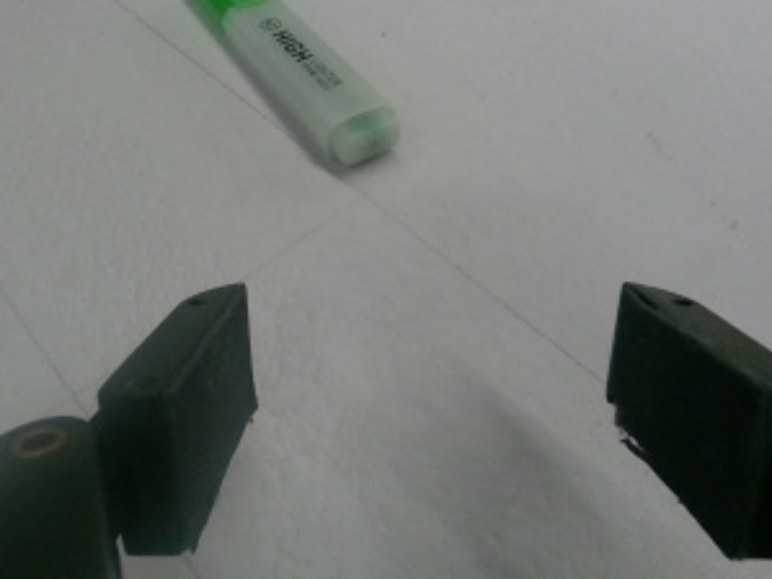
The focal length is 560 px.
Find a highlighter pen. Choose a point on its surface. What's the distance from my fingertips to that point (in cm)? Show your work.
Where the fingertips would meet: at (425, 321), depth ~ 11.2 cm
Highlighter pen: at (326, 99), depth ~ 17.0 cm
Forward = object depth - fingertip depth = 17.0 - 11.2 = 5.8 cm
Right of the fingertips ~ -2.5 cm
Down from the fingertips ~ -6.4 cm
Distance = sqrt(forward**2 + right**2 + down**2) = sqrt(5.8**2 + (-2.5)**2 + (-6.4)**2) = 9.0 cm
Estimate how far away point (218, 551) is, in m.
0.115
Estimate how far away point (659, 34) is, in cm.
21.9
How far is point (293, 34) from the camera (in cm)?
18.9
